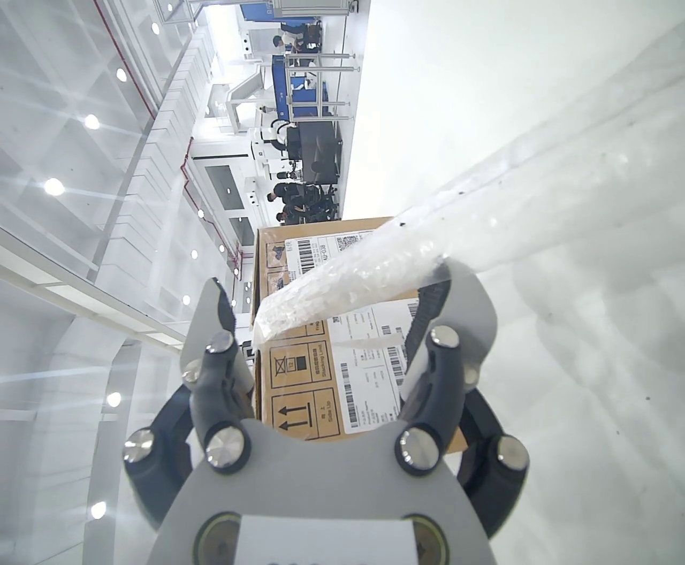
**Guess how far the point at (596,228) is from the lens.**
94 millimeters

**In this picture, how far from the camera is the point at (562,358)?**
116 millimeters

**Which one is deeper in the image, the point at (136,534) or the point at (363,164)?**
the point at (136,534)

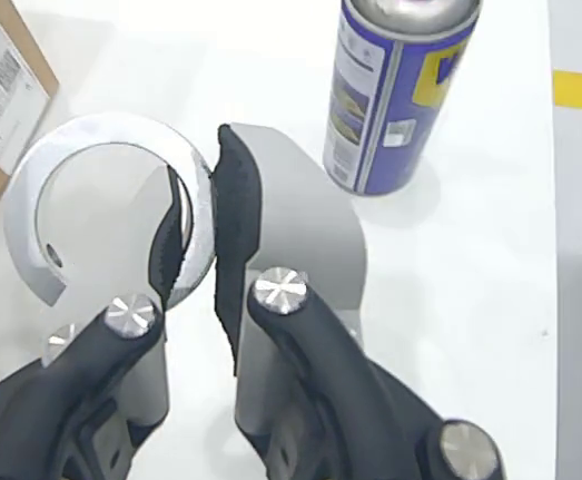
**Guess how far the point at (574,174) is from the lens.**
1060 millimeters

**In this picture, how far from the camera is the point at (531,149)?**
389 millimeters

**Which one is deeper in the image, the point at (515,129) or the point at (545,365)?**
the point at (515,129)

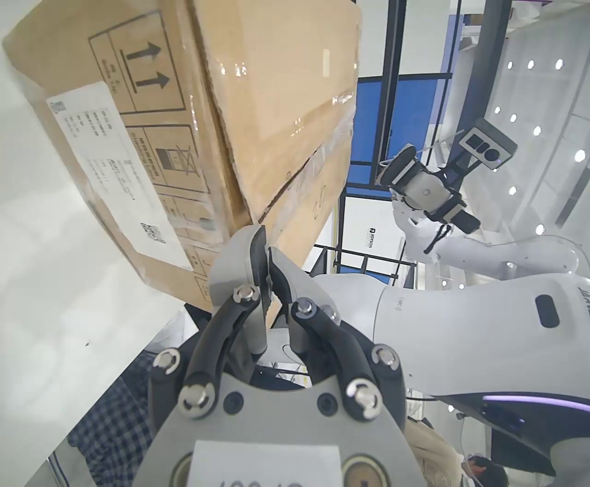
**Guess how far the point at (113,298) is from the lens.**
228 millimeters

**In this picture, how far from the camera is the point at (361,134)?**
2754 millimeters

**Which one is deeper in the image, the point at (390,12) or the point at (376,26)?**
the point at (376,26)

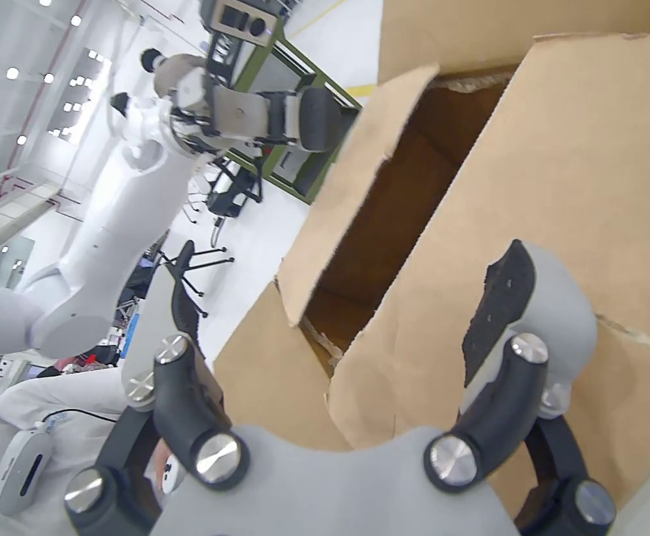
**Guess how far the point at (360,197) is from the lens.**
263 millimeters

**In this picture, how far from the camera is the point at (278,223)?**
2367 millimeters

**Which one is deeper in the image, the point at (224,121) or the point at (433,393)?**
the point at (224,121)

